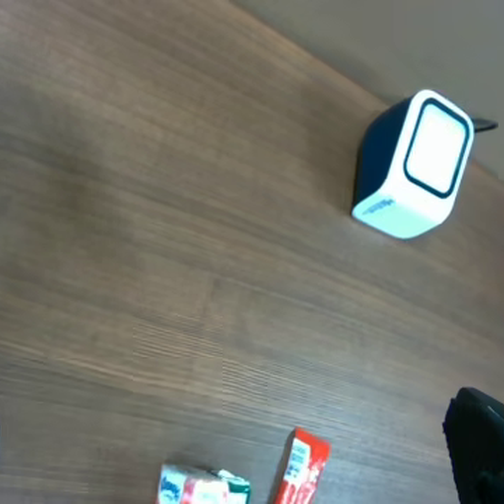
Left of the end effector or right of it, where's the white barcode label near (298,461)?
right

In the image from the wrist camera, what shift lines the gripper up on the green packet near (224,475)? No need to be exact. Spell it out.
zero centimetres to the right / twenty centimetres down

